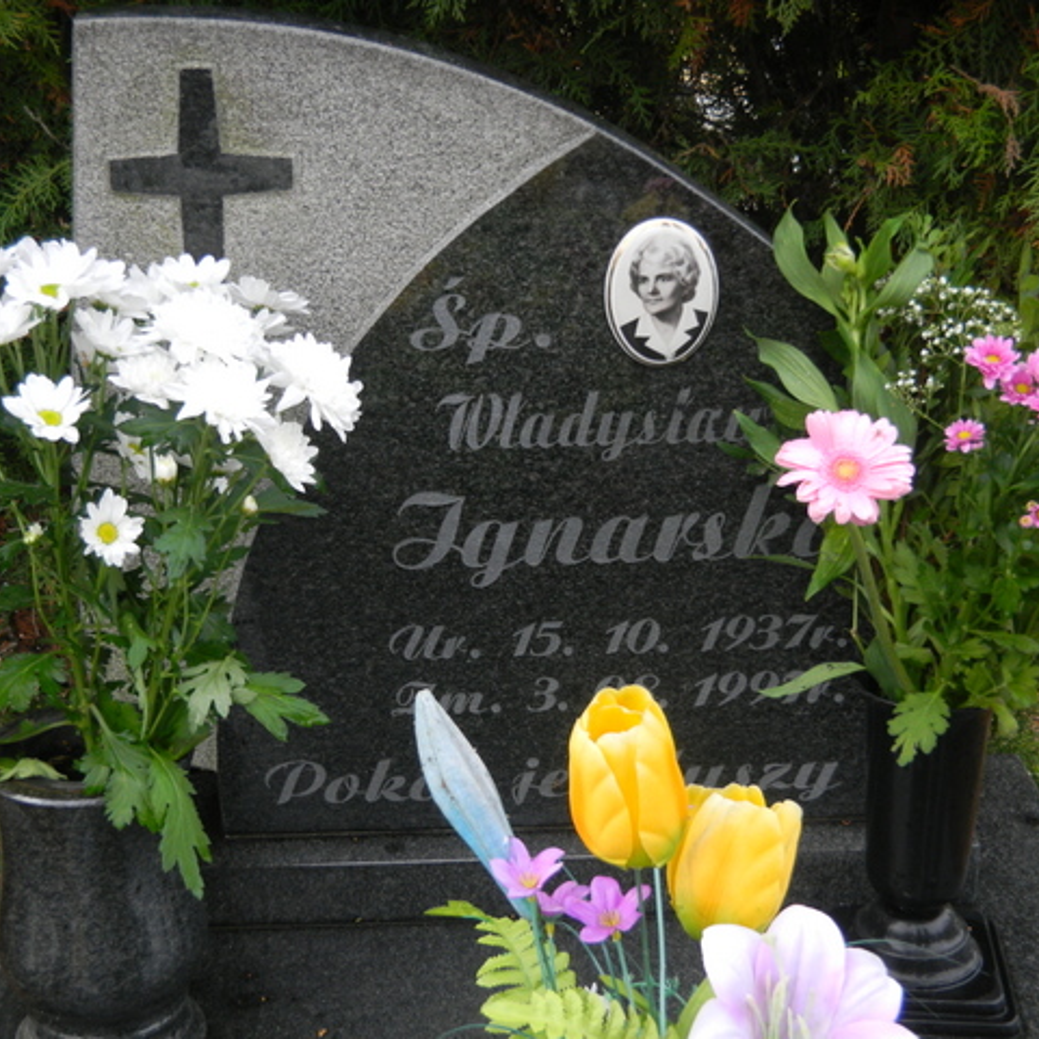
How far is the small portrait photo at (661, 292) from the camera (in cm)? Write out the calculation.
Edge pixels: (659, 217), (659, 366)
Physical span ≈ 11.7 cm
Span in pixels = 366 - 217 = 149 px
Focal length ≈ 2190 px
Depth = focal length · physical span / span in pixels = 2190 · 11.7 / 149 = 172.0 cm
